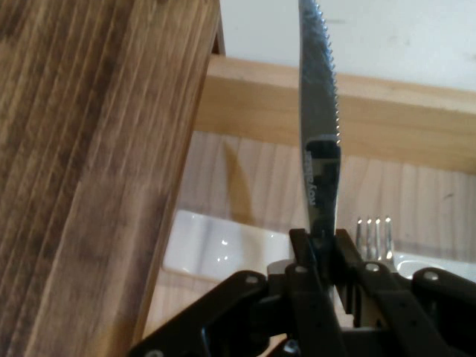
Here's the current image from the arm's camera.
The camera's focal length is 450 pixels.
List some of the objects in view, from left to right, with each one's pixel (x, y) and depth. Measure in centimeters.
1. white tray: [214, 248]; 31.5 cm
2. silver fork: [369, 245]; 30.3 cm
3. light wooden drawer: [409, 151]; 32.8 cm

